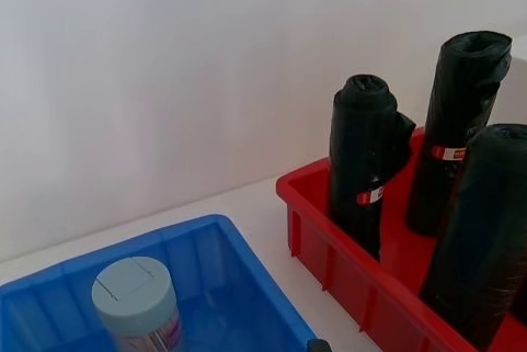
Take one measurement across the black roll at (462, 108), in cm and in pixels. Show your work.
Physical size ≈ 15.7 cm
Edge pixels: (435, 234), (480, 32)
Size in the image = √((480 − 435)² + (234 − 32)²) = 207 px
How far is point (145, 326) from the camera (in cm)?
24.6
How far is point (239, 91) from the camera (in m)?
0.408
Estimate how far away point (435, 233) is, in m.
0.364
